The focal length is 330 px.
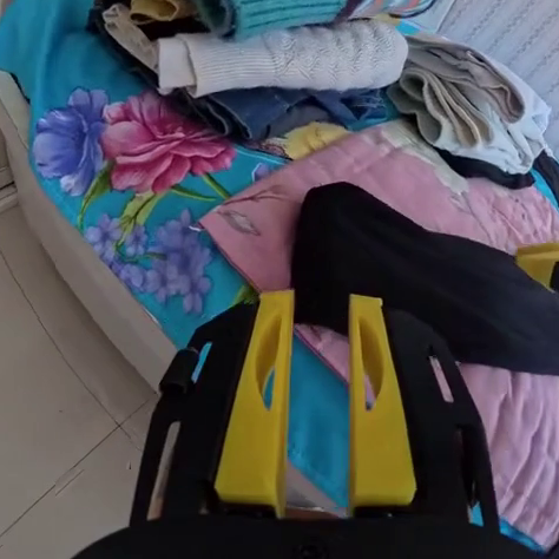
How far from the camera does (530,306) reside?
12.75 inches

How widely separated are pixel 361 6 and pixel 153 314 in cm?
34.0

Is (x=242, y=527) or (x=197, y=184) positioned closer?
(x=242, y=527)

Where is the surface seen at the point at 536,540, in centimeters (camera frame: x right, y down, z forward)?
(25.9, 27.5, 21.1)

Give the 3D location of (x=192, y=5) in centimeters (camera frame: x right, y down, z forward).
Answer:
(-7.8, -22.3, 21.7)

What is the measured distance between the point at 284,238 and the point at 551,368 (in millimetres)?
352

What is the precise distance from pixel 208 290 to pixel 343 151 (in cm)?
21.9

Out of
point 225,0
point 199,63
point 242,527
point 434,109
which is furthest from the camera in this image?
point 434,109

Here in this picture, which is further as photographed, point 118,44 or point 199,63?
point 118,44

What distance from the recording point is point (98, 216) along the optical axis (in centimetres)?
29.8

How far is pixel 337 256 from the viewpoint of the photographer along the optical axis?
0.828 ft

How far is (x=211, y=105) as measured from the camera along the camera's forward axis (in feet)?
0.938

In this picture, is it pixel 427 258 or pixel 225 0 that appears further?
pixel 427 258

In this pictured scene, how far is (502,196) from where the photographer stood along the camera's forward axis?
1.775 feet

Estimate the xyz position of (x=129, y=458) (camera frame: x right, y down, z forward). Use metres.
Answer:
(-0.363, 0.407, 0.676)

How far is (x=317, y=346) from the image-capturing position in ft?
0.831

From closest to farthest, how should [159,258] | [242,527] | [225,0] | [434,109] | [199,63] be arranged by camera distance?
1. [242,527]
2. [225,0]
3. [199,63]
4. [159,258]
5. [434,109]

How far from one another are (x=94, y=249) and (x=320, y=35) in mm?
320

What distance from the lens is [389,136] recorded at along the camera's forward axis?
1.437ft

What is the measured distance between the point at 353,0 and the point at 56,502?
0.992m

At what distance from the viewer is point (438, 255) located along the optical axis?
0.286 metres

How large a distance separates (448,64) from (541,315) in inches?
17.17

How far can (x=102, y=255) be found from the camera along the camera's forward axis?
0.977 feet
